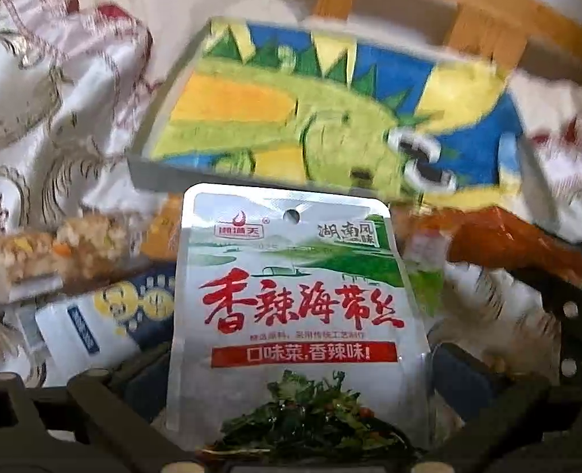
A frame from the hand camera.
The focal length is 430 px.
For this image, is the camera closer to pixel (240, 80) or not, when compared with the blue-and-white packet @ (105, 318)? True or false?
False.
Say which is nearer to the lens: pixel (475, 14) or the green dinosaur drawing @ (339, 124).
The green dinosaur drawing @ (339, 124).
Estimate the camera's range to the silver seaweed snack packet @ (294, 306). (in m)
Around 0.154 m.
Distance between the blue-and-white packet @ (105, 318) and the green dinosaur drawing @ (339, 124) please
(in m)
Around 0.292 m.
Tell me the distance from the camera to the shallow grey tray @ (150, 174). (in m)
Around 0.307 m.
Not the pixel distance, the real one: how far is the shallow grey tray @ (150, 174) from the grain bar @ (58, 250) (m)?
Around 0.128 m.
What distance is the grain bar @ (58, 250) from the camera at (m)?
Around 0.192 m.
Guess how far pixel (318, 76) is from the lens. (in m)
Around 0.445 m.
